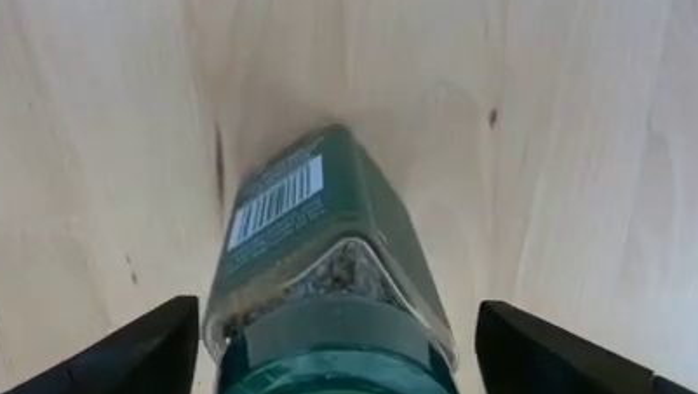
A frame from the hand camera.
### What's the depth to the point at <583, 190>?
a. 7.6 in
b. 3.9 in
a. 7.6 in

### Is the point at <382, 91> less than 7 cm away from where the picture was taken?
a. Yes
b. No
b. No

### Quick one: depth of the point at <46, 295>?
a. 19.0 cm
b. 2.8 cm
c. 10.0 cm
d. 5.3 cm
a. 19.0 cm

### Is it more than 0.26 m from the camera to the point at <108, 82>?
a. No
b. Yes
a. No

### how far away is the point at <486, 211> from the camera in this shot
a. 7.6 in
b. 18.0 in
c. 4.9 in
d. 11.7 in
a. 7.6 in

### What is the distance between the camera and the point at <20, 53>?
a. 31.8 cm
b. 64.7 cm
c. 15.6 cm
c. 15.6 cm

